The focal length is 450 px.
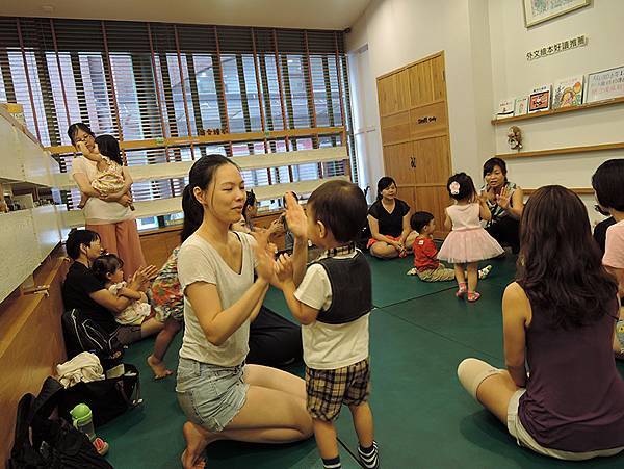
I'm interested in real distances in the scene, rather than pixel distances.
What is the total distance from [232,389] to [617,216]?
7.03 feet

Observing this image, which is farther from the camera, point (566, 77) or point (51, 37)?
point (51, 37)

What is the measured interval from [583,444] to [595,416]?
12cm

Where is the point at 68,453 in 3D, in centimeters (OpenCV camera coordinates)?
(-73, 66, 136)

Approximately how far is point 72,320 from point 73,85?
174 inches

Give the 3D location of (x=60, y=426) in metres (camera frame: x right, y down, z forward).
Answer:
(-0.79, 0.61, 1.43)

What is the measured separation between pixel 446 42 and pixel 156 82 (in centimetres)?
395

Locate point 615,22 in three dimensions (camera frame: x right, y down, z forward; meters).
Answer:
(2.74, -1.92, 4.08)

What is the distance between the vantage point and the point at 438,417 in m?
2.05

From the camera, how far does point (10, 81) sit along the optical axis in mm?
5613

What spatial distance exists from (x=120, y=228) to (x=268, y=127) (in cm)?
357

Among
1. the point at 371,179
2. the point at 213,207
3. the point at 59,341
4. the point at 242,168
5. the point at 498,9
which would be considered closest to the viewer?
the point at 213,207

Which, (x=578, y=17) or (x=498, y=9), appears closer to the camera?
(x=578, y=17)

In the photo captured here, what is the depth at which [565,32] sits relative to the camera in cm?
452

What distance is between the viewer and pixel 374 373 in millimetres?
2537

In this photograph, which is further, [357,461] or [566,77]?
[566,77]

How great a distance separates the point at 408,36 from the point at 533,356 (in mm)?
5550

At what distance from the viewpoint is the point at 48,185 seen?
385 cm

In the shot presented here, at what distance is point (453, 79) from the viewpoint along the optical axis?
219 inches

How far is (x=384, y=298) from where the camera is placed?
12.7ft

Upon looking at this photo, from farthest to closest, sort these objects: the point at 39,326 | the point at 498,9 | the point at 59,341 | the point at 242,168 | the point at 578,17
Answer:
the point at 242,168
the point at 498,9
the point at 578,17
the point at 59,341
the point at 39,326

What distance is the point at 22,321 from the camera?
181 cm

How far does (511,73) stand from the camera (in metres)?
5.20
